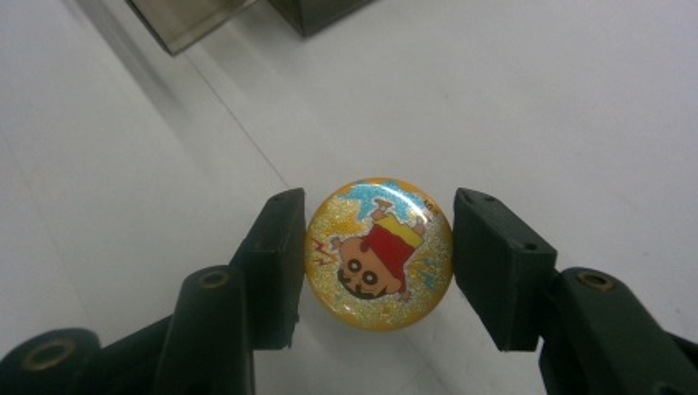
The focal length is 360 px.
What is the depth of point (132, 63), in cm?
18.5
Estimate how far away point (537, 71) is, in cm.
17.7
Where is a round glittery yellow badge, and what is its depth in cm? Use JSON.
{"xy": [379, 242], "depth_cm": 8.4}
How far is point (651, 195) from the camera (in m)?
0.152
